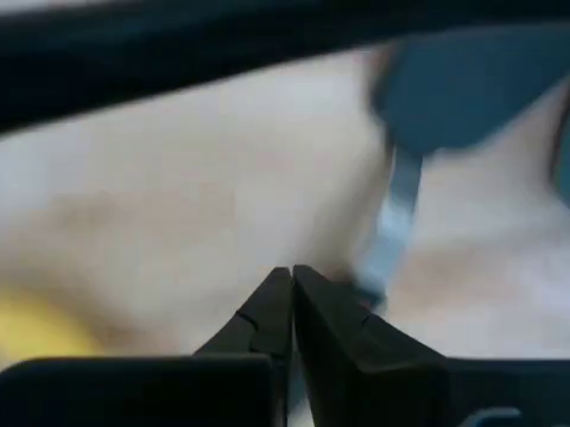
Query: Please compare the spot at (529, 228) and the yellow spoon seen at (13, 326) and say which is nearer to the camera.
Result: yellow spoon seen at (13, 326)
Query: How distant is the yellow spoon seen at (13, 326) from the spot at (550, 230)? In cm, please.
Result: 27.9
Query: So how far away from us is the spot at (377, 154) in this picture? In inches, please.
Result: 7.0
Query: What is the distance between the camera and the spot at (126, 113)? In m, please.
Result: 0.137
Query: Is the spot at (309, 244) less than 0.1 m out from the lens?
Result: no
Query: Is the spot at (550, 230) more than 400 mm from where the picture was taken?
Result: no
